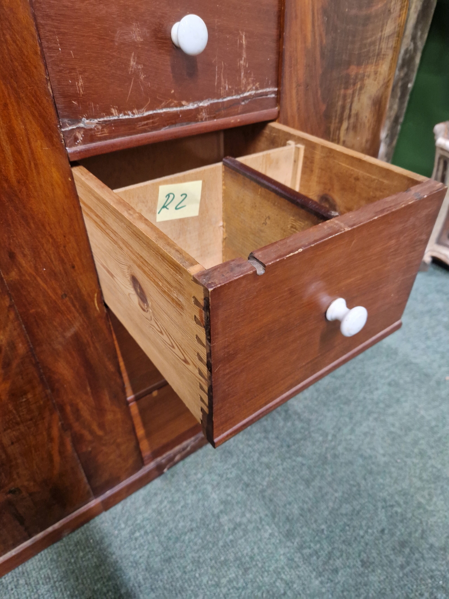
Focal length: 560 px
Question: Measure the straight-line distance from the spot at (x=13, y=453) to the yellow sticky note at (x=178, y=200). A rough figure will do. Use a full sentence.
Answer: The actual distance between the spot at (x=13, y=453) and the yellow sticky note at (x=178, y=200) is close to 21 inches.

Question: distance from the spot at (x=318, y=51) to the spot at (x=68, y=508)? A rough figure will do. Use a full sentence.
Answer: The estimated distance from the spot at (x=68, y=508) to the spot at (x=318, y=51) is 41 inches.

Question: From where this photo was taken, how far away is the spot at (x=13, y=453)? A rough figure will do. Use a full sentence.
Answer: Seen from the camera, the spot at (x=13, y=453) lies at a depth of 40 inches.

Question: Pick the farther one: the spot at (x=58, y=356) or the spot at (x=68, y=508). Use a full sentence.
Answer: Of the spot at (x=58, y=356) and the spot at (x=68, y=508), the more remote from the camera is the spot at (x=68, y=508).

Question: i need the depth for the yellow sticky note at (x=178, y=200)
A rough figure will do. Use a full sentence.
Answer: Looking through the camera, the yellow sticky note at (x=178, y=200) is about 38 inches away.

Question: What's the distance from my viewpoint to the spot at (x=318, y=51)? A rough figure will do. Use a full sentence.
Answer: The camera depth at the spot at (x=318, y=51) is 39 inches.

